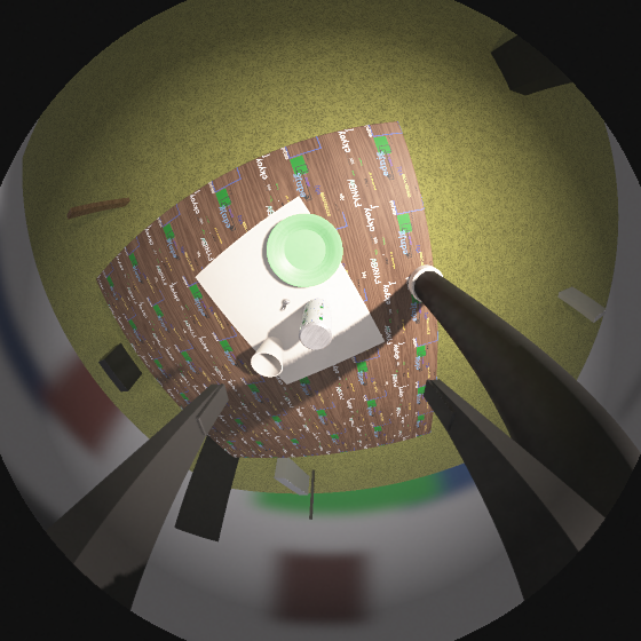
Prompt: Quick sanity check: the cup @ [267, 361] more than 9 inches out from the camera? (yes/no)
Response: Yes

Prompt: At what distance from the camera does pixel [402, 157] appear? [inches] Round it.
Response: 14 inches

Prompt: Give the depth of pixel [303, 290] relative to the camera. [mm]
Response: 503 millimetres

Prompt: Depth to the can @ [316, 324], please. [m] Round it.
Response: 0.41 metres

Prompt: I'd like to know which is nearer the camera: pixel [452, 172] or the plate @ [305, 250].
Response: The plate @ [305, 250]

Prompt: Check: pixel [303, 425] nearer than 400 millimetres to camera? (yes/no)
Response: No

